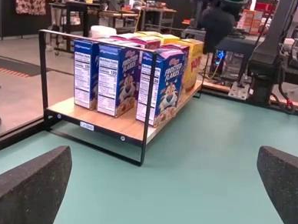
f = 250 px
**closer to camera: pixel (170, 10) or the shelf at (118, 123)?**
The shelf at (118, 123) is closer.

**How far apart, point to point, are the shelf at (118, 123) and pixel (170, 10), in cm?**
Estimated: 442.8 centimeters.

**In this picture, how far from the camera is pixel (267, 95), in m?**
Approximately 0.689 meters.

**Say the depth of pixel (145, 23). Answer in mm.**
The depth is 4482 millimeters.

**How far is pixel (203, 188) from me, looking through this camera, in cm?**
Depth: 35.7 centimeters.

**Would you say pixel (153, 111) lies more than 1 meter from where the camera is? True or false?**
false

